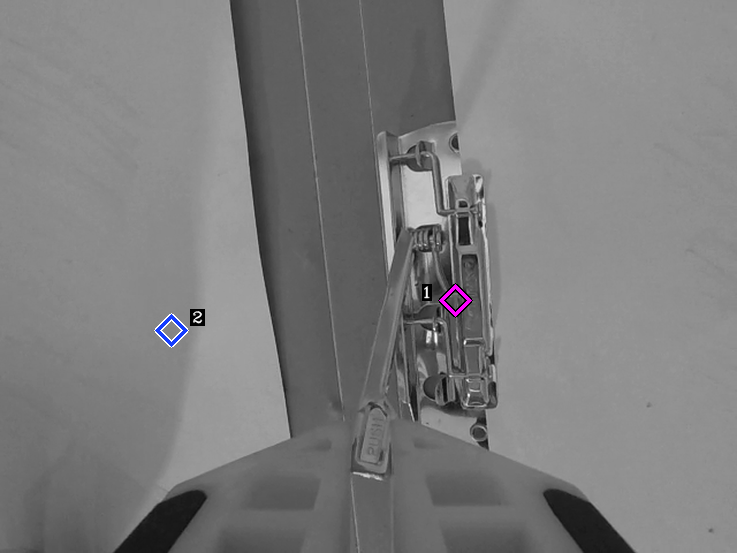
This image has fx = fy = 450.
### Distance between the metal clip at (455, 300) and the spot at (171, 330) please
approximately 104 mm

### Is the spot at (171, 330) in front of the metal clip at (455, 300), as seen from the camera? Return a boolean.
false

